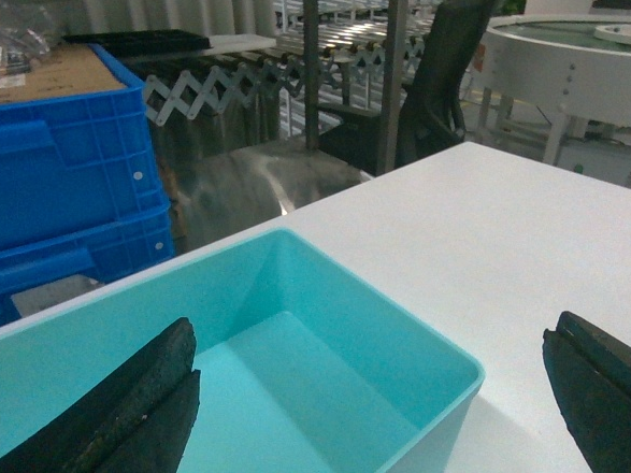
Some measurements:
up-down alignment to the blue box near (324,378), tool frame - 0.246 m down
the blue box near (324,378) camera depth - 0.389 m
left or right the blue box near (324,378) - Left
